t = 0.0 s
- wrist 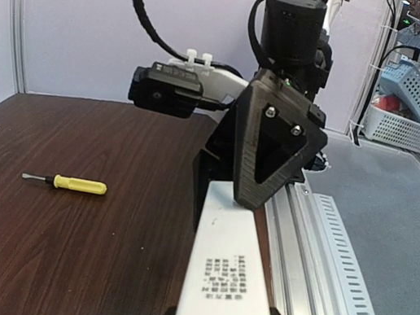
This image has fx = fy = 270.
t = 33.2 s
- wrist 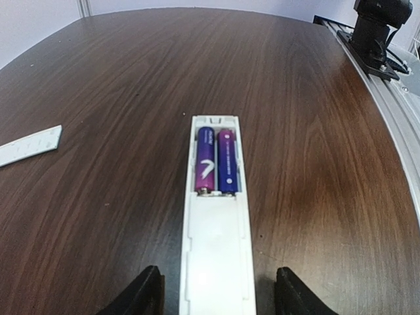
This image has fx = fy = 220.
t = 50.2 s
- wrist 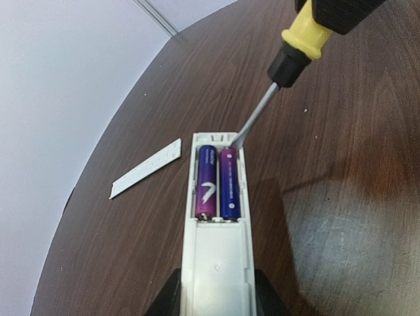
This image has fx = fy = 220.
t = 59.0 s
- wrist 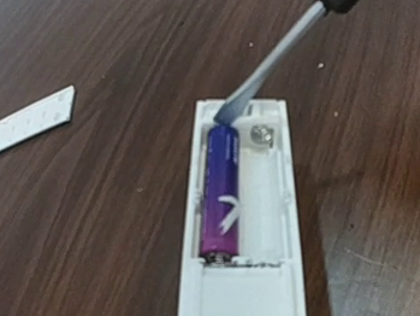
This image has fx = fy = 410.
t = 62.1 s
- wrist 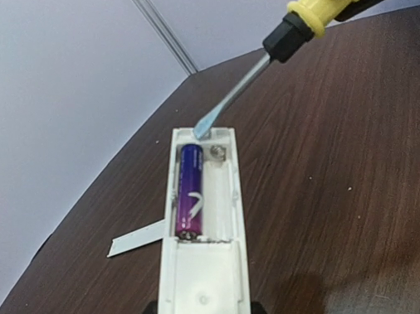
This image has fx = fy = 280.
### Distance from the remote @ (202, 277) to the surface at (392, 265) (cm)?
13.6 cm

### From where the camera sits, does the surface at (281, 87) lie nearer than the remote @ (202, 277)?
No

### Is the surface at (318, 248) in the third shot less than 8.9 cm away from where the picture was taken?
No

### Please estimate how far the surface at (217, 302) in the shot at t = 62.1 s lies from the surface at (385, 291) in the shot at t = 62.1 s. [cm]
12.4 cm

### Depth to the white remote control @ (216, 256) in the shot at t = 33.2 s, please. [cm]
8.4 cm

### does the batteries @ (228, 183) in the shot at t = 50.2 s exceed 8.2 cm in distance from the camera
Yes

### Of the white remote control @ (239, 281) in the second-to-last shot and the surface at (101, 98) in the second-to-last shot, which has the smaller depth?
The white remote control @ (239, 281) in the second-to-last shot

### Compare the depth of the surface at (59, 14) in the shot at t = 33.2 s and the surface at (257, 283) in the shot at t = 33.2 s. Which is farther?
The surface at (59, 14) in the shot at t = 33.2 s

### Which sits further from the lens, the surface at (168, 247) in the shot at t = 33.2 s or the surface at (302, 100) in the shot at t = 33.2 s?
The surface at (302, 100) in the shot at t = 33.2 s

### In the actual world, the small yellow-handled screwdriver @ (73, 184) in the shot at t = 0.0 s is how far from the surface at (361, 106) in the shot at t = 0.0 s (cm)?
70.1 cm

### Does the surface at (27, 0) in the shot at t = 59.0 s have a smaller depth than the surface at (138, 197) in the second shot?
No

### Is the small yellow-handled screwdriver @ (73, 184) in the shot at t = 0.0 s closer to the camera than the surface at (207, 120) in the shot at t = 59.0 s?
No

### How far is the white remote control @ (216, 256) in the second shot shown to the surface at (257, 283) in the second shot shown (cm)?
3.2 cm

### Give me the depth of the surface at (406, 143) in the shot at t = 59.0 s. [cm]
14.0 cm

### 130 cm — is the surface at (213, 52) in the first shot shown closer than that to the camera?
Yes

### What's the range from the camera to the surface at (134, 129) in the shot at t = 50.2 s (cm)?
39.6 cm

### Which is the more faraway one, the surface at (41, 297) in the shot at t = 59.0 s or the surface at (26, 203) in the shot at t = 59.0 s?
The surface at (26, 203) in the shot at t = 59.0 s

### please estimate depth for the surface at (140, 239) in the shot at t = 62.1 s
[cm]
31.7 cm

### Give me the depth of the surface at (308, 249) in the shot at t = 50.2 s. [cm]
11.6 cm

